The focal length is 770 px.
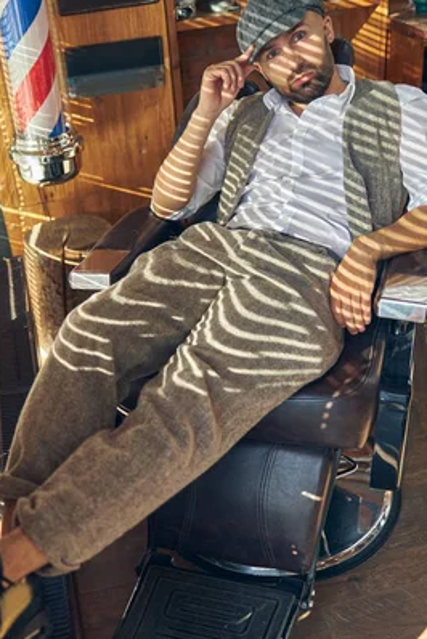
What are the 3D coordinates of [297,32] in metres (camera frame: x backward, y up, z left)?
(-1.68, 0.61, -0.18)

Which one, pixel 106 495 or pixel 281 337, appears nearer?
pixel 106 495

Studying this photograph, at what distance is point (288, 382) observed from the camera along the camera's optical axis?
1.42 m

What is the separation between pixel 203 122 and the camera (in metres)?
1.76

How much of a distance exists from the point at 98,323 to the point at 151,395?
0.85ft

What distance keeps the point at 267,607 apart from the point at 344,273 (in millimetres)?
674

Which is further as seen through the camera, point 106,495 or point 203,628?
point 203,628

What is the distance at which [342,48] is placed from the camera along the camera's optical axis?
1.87 meters

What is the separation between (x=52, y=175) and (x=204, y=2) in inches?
33.8

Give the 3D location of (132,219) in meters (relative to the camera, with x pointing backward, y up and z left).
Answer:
(-1.92, 0.25, 0.20)

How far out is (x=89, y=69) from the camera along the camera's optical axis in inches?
93.0

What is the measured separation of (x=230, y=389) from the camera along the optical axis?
53.9 inches

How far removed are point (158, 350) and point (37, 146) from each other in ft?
2.54

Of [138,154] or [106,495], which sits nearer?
[106,495]

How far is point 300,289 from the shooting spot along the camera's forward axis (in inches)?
60.9

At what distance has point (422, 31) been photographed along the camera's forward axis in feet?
7.70

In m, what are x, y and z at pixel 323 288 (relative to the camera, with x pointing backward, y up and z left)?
(-1.59, 0.06, -0.22)

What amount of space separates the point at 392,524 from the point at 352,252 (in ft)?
2.08

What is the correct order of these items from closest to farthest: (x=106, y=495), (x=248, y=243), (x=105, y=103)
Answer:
(x=106, y=495)
(x=248, y=243)
(x=105, y=103)

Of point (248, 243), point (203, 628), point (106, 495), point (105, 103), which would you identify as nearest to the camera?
point (106, 495)

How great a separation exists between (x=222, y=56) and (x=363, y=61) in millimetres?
464

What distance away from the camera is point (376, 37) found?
2541 millimetres

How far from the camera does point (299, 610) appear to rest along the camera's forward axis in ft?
4.87
